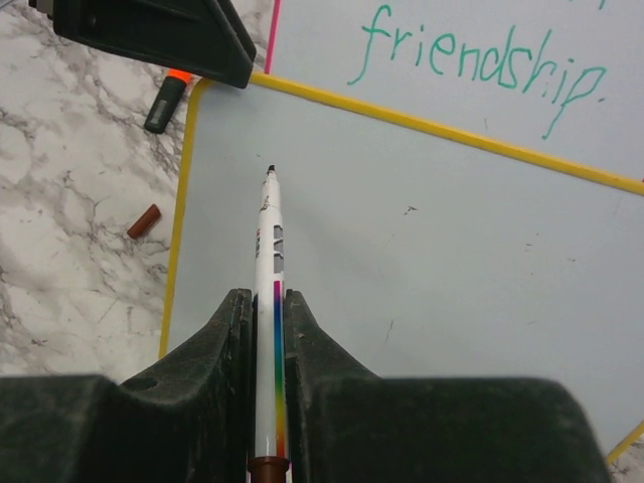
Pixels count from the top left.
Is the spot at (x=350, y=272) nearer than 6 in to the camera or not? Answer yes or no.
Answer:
No
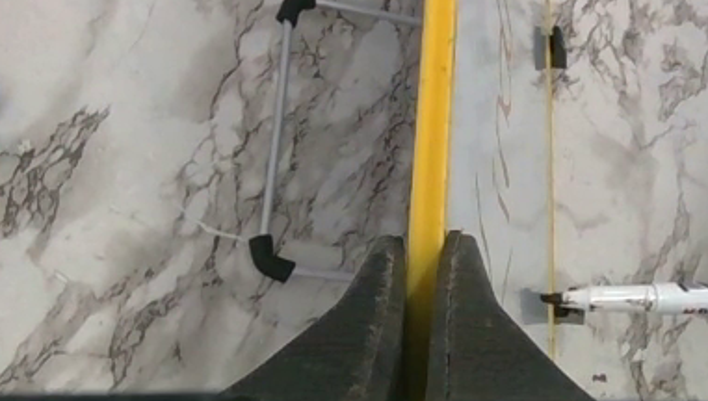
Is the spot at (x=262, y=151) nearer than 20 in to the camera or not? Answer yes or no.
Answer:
Yes
